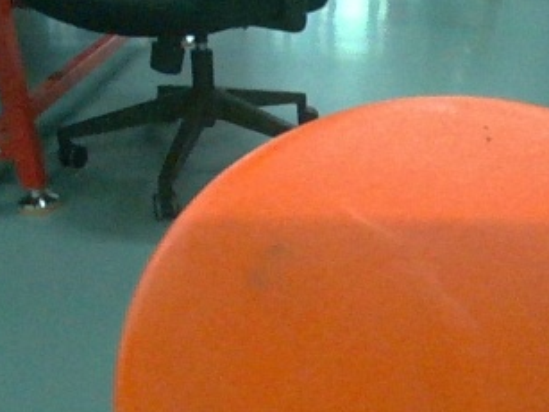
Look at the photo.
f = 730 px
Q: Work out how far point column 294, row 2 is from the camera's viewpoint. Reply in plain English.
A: The camera sees point column 294, row 2 at a depth of 137.7 centimetres.
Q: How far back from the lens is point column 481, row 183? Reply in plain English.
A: Point column 481, row 183 sits 7.6 centimetres from the camera.
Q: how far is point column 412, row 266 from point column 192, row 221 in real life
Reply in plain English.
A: distance from point column 192, row 221 to point column 412, row 266 is roughly 2.5 centimetres
